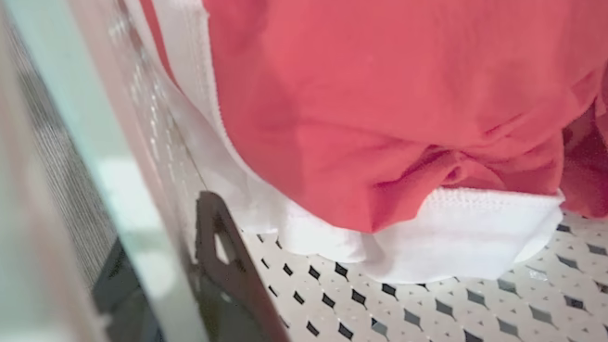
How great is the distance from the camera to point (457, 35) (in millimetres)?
136

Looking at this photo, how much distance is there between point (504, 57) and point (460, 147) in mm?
30

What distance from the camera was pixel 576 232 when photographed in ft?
0.701

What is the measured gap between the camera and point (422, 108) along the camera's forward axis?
5.58 inches

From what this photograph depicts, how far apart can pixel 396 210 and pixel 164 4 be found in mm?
96

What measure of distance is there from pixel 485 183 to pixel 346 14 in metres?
0.084

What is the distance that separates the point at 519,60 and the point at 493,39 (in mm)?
11

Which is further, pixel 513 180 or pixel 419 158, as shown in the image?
pixel 513 180

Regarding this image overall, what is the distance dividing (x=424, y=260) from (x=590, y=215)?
0.227ft

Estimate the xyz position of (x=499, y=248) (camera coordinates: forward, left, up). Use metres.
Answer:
(0.188, -0.070, -0.028)

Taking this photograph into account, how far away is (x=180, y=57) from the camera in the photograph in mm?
112

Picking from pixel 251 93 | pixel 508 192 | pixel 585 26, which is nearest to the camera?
pixel 251 93

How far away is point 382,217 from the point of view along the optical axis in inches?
6.19

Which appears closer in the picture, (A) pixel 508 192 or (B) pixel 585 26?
(B) pixel 585 26

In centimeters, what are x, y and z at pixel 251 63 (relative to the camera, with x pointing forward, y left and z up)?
(11.6, 1.3, 2.8)

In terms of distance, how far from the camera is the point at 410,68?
0.136m

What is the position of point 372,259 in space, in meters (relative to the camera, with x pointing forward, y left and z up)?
(0.181, -0.024, -0.033)

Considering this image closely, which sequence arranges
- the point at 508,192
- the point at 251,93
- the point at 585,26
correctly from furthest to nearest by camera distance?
the point at 508,192
the point at 585,26
the point at 251,93

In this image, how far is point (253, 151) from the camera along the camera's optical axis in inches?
5.08

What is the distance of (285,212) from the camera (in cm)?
15.4

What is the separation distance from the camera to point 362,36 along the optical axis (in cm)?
12.9

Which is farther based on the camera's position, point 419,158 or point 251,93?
point 419,158

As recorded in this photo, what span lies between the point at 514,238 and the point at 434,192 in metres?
0.045
